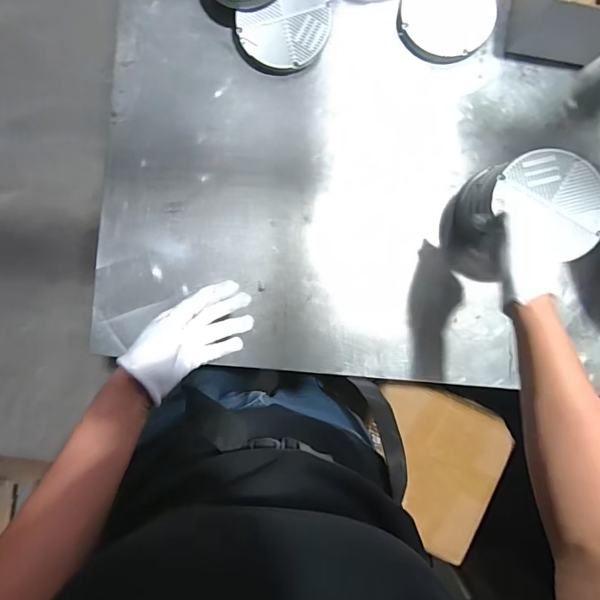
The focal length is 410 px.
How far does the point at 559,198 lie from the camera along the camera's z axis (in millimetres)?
529

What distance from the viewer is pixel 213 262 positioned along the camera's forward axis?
0.627 metres

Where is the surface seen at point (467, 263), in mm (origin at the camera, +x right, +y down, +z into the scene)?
(269, -62, 683)

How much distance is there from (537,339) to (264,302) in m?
0.360

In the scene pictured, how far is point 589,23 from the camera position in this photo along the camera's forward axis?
0.556 meters

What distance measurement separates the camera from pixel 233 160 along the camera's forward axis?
62.2cm

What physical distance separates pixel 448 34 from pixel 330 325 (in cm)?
48.4

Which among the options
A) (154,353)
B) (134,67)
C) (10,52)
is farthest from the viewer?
(10,52)

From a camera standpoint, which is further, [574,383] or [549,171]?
[549,171]

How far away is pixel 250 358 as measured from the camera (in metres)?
0.636

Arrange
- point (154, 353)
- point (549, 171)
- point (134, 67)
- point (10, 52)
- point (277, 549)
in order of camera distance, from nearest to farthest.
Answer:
point (277, 549)
point (154, 353)
point (549, 171)
point (134, 67)
point (10, 52)

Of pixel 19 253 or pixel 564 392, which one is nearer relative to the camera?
pixel 564 392

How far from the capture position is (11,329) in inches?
53.18

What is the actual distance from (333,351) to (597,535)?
357mm

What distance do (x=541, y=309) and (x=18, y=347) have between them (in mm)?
1525

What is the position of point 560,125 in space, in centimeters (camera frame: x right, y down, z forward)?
(40.7, -27.7, 65.3)

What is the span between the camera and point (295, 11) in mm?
585

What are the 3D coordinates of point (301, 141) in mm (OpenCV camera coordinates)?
(0, -245, 615)

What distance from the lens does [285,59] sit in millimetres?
596

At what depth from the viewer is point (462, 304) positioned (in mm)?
645

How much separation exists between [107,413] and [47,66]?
4.941ft

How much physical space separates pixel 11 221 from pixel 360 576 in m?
1.547

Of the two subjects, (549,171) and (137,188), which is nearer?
(549,171)
